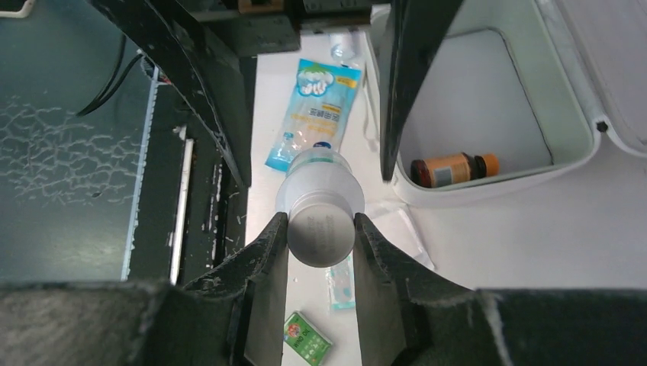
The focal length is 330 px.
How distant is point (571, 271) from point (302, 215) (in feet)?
1.37

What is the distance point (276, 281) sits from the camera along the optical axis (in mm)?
89

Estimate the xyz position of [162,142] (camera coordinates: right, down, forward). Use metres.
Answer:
(-0.243, -0.061, 0.485)

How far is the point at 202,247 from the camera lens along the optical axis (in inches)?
17.44

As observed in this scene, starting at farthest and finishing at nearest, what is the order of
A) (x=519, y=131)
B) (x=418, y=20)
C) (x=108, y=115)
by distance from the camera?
(x=108, y=115) > (x=519, y=131) > (x=418, y=20)

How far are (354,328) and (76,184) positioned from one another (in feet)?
1.47

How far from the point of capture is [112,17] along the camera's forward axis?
11.6 centimetres

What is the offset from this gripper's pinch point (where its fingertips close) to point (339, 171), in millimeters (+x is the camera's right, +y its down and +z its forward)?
(8, -23, 12)

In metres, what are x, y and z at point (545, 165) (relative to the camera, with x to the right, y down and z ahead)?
(0.287, -0.023, 0.425)

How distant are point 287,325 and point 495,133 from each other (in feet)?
1.21

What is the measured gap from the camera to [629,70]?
14.85 inches

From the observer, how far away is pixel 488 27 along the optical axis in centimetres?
48.1

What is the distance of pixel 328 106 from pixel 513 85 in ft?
0.86

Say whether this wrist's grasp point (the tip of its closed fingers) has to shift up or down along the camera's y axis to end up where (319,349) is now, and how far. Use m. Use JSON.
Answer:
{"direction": "down", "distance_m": 0.178}

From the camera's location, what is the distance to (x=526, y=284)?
15.65 inches

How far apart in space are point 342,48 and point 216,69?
0.36m

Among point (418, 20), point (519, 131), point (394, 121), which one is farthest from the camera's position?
point (519, 131)

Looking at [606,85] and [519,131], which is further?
[519,131]

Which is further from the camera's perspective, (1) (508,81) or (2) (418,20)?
(1) (508,81)

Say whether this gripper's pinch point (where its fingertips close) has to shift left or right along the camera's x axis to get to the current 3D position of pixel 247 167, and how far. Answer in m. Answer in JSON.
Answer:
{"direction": "left", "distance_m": 0.045}

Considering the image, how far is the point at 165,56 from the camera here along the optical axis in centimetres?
13.3

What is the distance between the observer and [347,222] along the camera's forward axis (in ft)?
0.43

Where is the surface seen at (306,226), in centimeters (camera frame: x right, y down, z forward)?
(-0.8, 1.8, 13.2)

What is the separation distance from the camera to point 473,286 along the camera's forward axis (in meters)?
0.40

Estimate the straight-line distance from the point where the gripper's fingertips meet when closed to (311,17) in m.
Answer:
0.11

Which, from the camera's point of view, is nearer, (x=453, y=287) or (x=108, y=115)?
(x=453, y=287)

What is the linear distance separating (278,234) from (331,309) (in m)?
0.33
